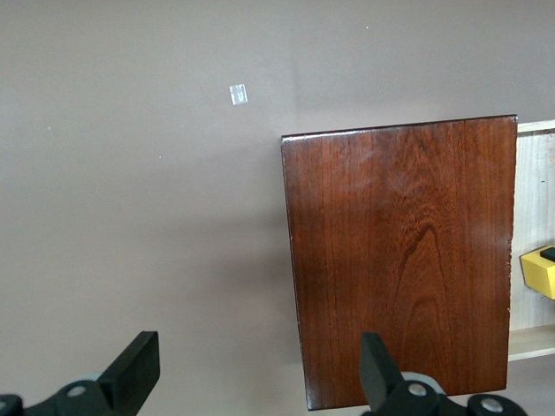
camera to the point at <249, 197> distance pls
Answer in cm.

58.4 centimetres

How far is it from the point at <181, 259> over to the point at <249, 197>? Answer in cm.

16.4 centimetres

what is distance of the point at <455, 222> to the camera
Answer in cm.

38.3 centimetres

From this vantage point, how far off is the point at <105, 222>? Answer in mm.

590 millimetres

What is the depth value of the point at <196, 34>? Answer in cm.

53.4 centimetres

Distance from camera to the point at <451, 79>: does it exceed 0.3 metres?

yes

